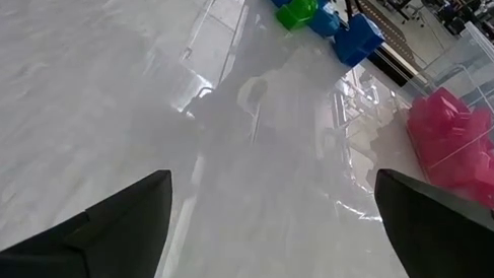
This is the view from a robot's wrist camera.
Question: Suppose the lens faces south horizontally: is the blue block seen at 359,40 more to the west or east of the image centre?
Answer: west

Question: After spinning the image a full circle, would the blue block seen at 359,40 lie left or right of centre?
Answer: right

